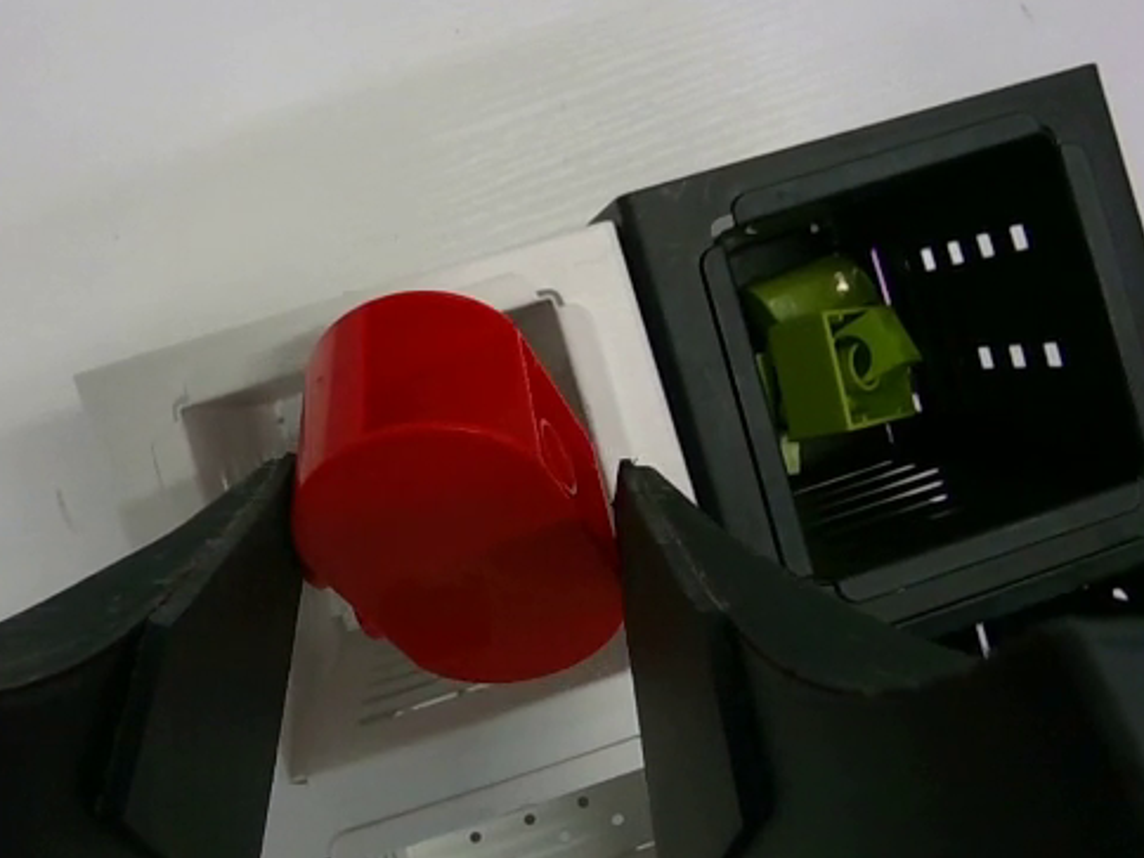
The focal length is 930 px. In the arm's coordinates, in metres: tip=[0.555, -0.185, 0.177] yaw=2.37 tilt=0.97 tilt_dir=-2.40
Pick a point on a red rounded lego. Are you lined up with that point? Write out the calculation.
Red rounded lego: pixel (436, 438)
Where the gripper would land, going straight down: (460, 482)
Offset right in the picture ≈ -0.004 m
Offset up in the picture ≈ 0.007 m
Picture right, in the arm's axes = (cos(yaw), sin(yaw)) = (cos(2.37), sin(2.37)) = (-0.717, 0.697)
Picture up, in the arm's axes = (-sin(yaw), cos(yaw)) = (-0.697, -0.717)
Move = offset right · picture right + offset up · picture up = -0.004 · (-0.717, 0.697) + 0.007 · (-0.697, -0.717) = (-0.002, -0.008) m
Goal = tip + move = (0.555, -0.185) + (-0.002, -0.008) = (0.553, -0.193) m
Length of the move = √((-0.002)² + (-0.008)²) = 0.008 m
Lined up (within 0.02 m)? 0.008 < 0.02, so yes
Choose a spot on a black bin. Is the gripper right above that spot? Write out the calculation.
Black bin: pixel (665, 332)
Where the gripper would land, going straight down: (460, 482)
Offset right in the picture ≈ 0.042 m
Offset up in the picture ≈ 0.028 m
Picture right, in the arm's axes = (cos(yaw), sin(yaw)) = (cos(2.37), sin(2.37)) = (-0.717, 0.697)
Picture up, in the arm's axes = (-sin(yaw), cos(yaw)) = (-0.697, -0.717)
Move = offset right · picture right + offset up · picture up = 0.042 · (-0.717, 0.697) + 0.028 · (-0.697, -0.717) = (-0.050, 0.009) m
Goal = tip + move = (0.555, -0.185) + (-0.050, 0.009) = (0.505, -0.176) m
Length of the move = √((-0.050)² + 0.009²) = 0.051 m
Lined up (within 0.02 m)? 0.051 ≥ 0.02, so no
